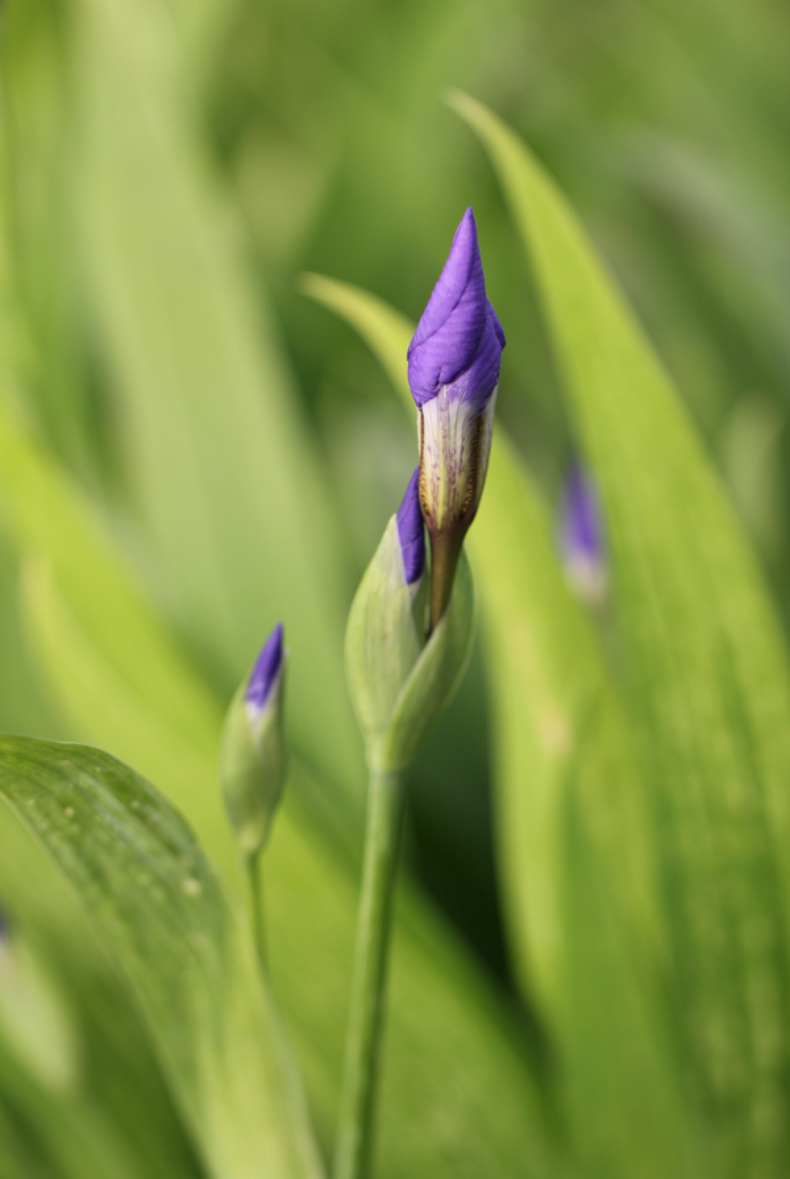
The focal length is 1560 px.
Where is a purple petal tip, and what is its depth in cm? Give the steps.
Location: (458, 327)
Edges: (458, 395), (472, 211)
Apparent size = √((472 - 458)² + (395 - 211)²) = 185 px
Actual size ≈ 3.0 cm
Distance = focal length × actual size / apparent size = 1560 × 3.0 / 185 = 25.3 cm
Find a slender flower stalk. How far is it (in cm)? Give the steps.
Location: (407, 644)
Edges: (335, 1178), (473, 216)
Apparent size = √((473 - 335)² + (1178 - 216)²) = 972 px
Actual size ≈ 17.0 cm
Distance = focal length × actual size / apparent size = 1560 × 17.0 / 972 = 27.3 cm
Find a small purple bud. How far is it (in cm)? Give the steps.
Location: (456, 402)
Edges: (432, 627), (468, 212)
Apparent size = √((468 - 432)² + (627 - 212)²) = 417 px
Actual size ≈ 6.8 cm
Distance = focal length × actual size / apparent size = 1560 × 6.8 / 417 = 25.4 cm
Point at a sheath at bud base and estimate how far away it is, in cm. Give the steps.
Location: (402, 656)
Edges: (391, 772), (394, 517)
Apparent size = √((394 - 391)² + (772 - 517)²) = 255 px
Actual size ≈ 4.6 cm
Distance = focal length × actual size / apparent size = 1560 × 4.6 / 255 = 28.1 cm
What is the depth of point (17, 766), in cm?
27.0
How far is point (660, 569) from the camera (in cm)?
40.3
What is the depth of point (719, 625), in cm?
40.3
